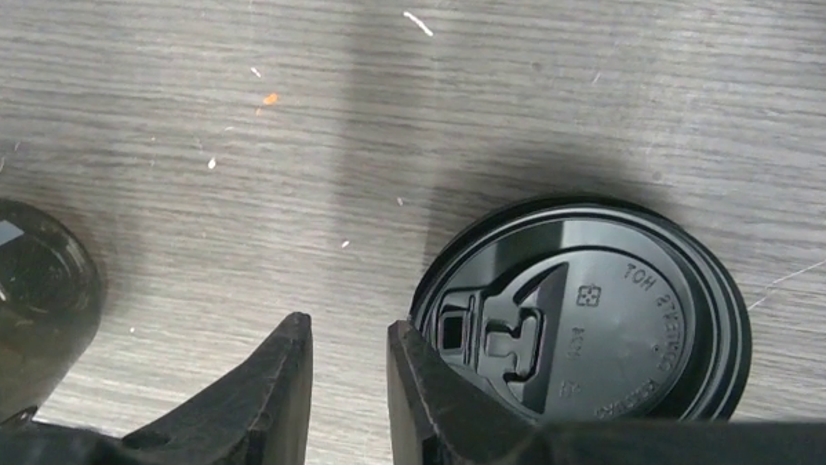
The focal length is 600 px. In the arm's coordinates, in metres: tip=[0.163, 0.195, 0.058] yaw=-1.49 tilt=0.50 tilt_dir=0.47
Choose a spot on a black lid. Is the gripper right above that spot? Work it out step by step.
Black lid: pixel (579, 302)
Going straight down, the gripper lands at: (381, 256)
Offset right in the image ≈ 0.060 m
Offset up in the image ≈ -0.002 m
Image right, in the arm's axes = (cos(yaw), sin(yaw)) = (cos(-1.49), sin(-1.49)) = (0.081, -0.997)
Image up, in the arm's axes = (-sin(yaw), cos(yaw)) = (0.997, 0.081)
Move = offset right · image right + offset up · image up = 0.060 · (0.081, -0.997) + (-0.002) · (0.997, 0.081) = (0.003, -0.060) m
Target = tip + move = (0.163, 0.195) + (0.003, -0.060) = (0.166, 0.135) m
Length of the move = √(0.003² + (-0.060)²) = 0.060 m
Lined up (within 0.02 m)? 0.060 ≥ 0.02, so no
